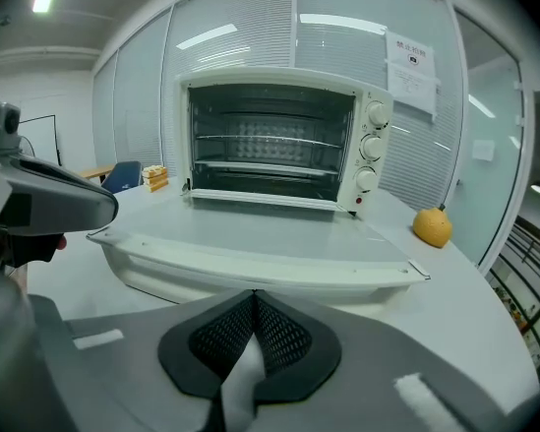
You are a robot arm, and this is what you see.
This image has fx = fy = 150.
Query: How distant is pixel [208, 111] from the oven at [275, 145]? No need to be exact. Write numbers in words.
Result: two hundred thirty-six millimetres
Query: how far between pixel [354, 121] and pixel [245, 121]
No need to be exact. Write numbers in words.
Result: three hundred thirty-six millimetres
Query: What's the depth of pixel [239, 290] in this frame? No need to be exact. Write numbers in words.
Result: ninety-nine millimetres
